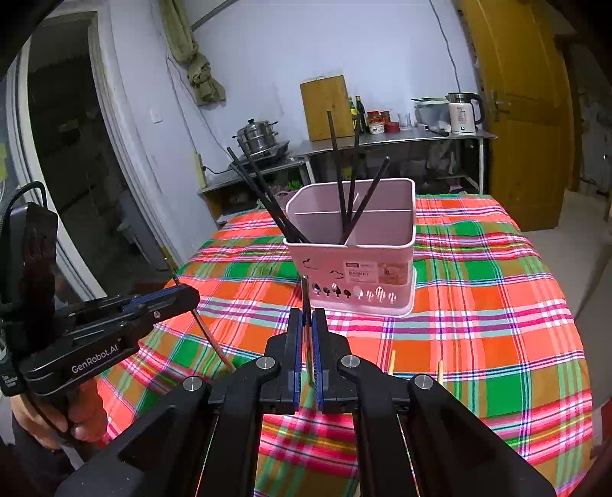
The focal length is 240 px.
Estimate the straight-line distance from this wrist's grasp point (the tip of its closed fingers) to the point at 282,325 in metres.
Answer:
0.188

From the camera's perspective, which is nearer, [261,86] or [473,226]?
[473,226]

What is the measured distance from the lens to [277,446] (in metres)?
0.175

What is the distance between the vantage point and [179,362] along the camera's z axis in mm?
291

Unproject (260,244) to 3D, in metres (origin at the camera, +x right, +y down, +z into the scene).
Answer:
(-0.092, -0.025, 0.493)

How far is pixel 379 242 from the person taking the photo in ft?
0.854

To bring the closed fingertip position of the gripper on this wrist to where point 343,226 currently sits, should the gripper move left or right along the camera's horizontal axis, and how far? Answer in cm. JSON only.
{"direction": "right", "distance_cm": 4.2}

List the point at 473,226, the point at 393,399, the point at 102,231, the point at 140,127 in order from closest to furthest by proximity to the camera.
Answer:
1. the point at 393,399
2. the point at 473,226
3. the point at 140,127
4. the point at 102,231

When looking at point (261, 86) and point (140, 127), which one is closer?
point (140, 127)

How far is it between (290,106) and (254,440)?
1.757m

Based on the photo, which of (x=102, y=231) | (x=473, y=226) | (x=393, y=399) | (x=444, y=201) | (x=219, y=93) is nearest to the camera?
(x=393, y=399)

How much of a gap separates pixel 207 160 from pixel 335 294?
154.2 centimetres

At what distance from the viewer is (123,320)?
0.346 ft

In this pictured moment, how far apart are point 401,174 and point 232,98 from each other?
1.346 metres

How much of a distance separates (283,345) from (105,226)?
10.763 ft

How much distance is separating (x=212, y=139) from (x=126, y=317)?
1.732m

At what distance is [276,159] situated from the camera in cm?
129.0

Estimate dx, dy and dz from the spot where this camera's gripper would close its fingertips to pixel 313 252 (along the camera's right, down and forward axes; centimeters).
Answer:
(0.8, -4.1, 12.7)

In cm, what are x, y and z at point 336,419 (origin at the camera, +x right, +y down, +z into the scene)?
(3.1, 15.9, 18.7)

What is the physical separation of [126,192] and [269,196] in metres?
1.920

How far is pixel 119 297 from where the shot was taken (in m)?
0.149

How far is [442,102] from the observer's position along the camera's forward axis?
0.956 m

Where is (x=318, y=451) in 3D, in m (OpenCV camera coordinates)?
(0.014, 0.182, 0.163)

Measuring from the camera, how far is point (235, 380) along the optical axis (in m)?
0.067

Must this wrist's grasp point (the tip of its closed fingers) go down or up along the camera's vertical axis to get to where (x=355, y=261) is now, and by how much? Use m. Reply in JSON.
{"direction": "up", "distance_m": 0.031}

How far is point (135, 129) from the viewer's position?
903 mm
